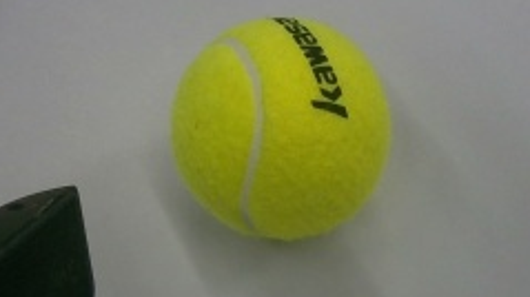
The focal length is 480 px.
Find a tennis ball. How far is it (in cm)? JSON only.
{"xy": [280, 118], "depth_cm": 12.0}
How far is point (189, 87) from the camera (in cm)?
13.3
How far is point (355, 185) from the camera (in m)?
0.132
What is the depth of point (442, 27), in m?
0.212
